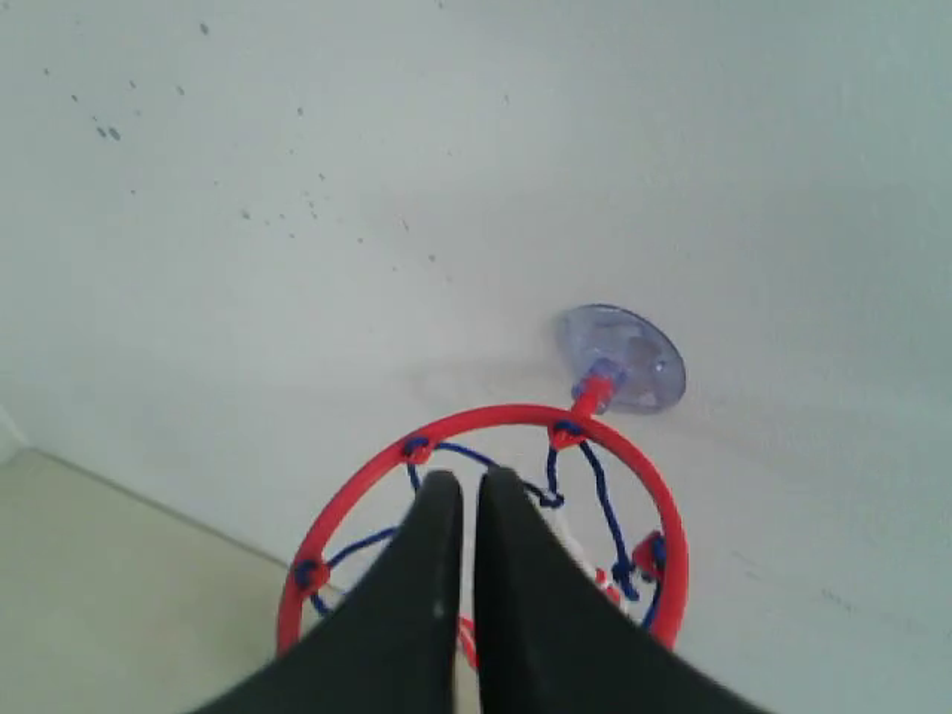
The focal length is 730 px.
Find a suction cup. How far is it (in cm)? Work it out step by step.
Position in the image: (610, 342)
Edges: (567, 359), (682, 359)
Size in the image = 682 - 567 = 115 px
True size ≈ 3.7 cm
Distance from the camera = focal length × true size / size in the image = 730 × 3.7 / 115 = 23.5 cm
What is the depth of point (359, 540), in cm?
41.2
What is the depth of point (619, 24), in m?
0.168
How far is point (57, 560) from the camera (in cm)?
62.3
